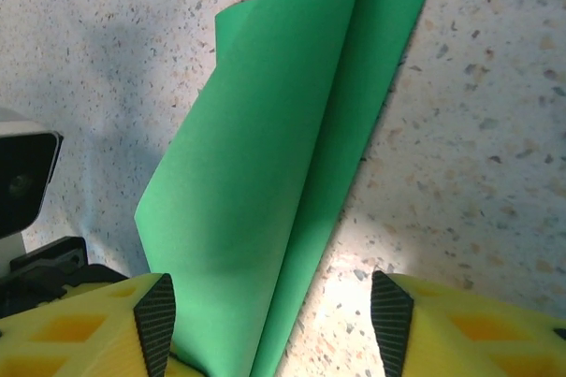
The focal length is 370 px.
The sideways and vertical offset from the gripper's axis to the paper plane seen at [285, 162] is 0.1 in right and 1.0 in up.
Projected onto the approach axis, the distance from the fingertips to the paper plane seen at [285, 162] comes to 0.8 in.
